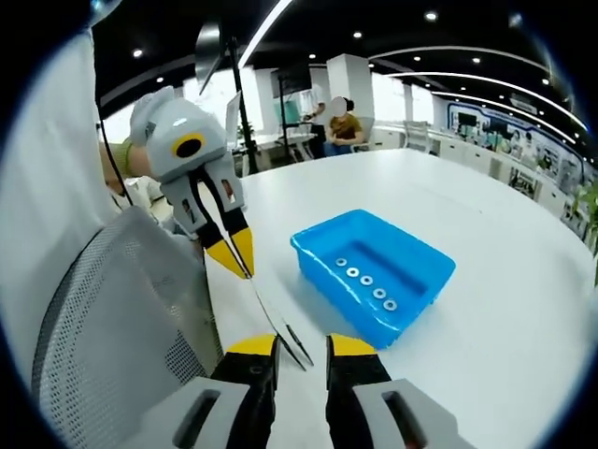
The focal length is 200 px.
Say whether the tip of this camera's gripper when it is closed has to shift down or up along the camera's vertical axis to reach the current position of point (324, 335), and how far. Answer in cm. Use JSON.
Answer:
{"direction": "down", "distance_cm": 3.6}

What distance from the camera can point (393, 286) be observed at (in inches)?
8.58

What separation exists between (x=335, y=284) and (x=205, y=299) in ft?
0.635

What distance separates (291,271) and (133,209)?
25.2 centimetres

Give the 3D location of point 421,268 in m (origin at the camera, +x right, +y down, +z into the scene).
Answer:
(0.144, 0.035, 0.204)

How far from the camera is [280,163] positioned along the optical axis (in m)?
2.626

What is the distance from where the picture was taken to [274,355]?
78 mm

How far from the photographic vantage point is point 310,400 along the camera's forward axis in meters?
0.128

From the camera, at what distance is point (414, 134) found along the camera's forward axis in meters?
2.247

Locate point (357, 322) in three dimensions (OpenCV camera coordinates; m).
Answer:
(0.053, 0.079, 0.171)

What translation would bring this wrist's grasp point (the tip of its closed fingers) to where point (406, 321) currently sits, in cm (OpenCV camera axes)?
(7.8, 0.2, 0.3)

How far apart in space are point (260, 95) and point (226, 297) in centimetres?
472.5

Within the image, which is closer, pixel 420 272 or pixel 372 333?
pixel 372 333

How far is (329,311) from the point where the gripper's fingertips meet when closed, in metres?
0.089

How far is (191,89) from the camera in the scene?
2703mm

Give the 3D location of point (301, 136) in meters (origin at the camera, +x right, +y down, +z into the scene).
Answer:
(-0.007, -1.205, 2.070)

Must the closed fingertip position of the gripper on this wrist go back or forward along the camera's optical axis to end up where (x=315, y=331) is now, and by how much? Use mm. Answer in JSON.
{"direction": "forward", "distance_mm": 64}

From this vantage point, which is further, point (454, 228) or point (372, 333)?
point (454, 228)

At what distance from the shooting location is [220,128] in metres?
0.144

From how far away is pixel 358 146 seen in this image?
1979 mm

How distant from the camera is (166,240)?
24.5 centimetres

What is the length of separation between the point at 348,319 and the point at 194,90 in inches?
182.46

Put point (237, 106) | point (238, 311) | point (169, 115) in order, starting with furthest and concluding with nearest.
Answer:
point (237, 106) → point (238, 311) → point (169, 115)

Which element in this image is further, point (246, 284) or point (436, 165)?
point (436, 165)

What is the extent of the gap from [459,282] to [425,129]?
9.404ft

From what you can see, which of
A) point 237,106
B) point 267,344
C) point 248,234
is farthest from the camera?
point 237,106

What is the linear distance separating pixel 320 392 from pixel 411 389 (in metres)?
0.124
